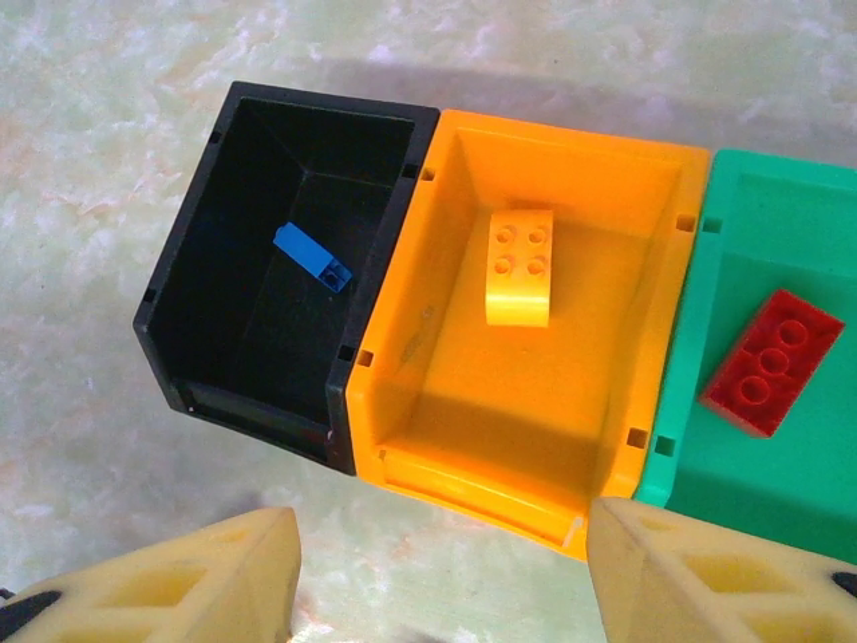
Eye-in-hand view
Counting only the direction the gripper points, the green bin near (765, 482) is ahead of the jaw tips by 5 inches.
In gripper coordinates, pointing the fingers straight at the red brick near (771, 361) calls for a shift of 6 inches right and 2 inches down.
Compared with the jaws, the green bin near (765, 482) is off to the right.
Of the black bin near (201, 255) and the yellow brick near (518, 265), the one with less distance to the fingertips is the yellow brick.
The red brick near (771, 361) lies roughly 9 inches from the fingertips.
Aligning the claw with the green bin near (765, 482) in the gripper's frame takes 6 inches right and 4 inches down.
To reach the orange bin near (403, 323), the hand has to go left.
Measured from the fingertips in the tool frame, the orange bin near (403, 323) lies 1 inch left, 1 inch down and 6 inches forward.
